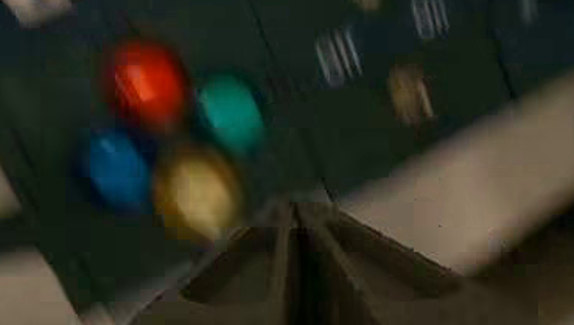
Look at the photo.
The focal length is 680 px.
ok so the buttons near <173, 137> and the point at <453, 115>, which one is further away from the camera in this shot It would be the point at <453, 115>.
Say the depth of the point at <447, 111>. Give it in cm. That's 30.3 centimetres.
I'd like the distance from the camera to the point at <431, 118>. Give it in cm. I'd estimate 30.1 centimetres.
